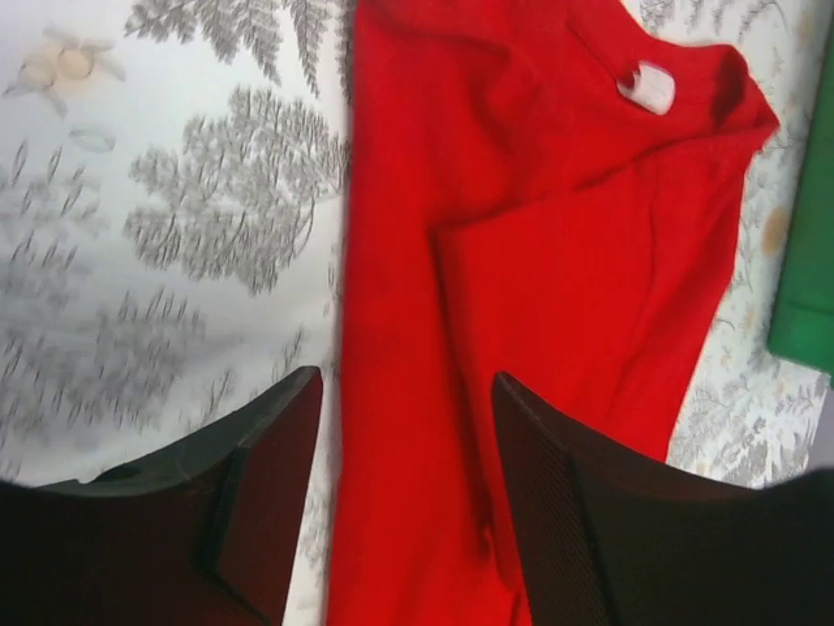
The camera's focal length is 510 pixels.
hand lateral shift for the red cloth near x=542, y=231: right 5.8 centimetres
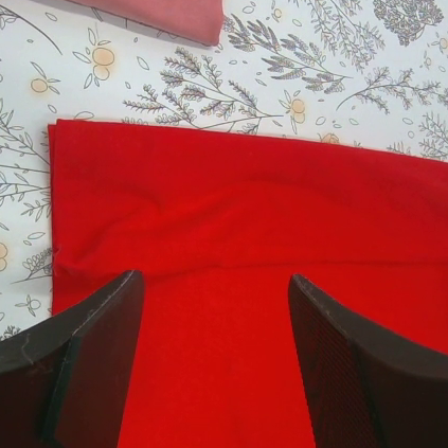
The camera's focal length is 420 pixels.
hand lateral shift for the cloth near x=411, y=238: right 15.9 centimetres
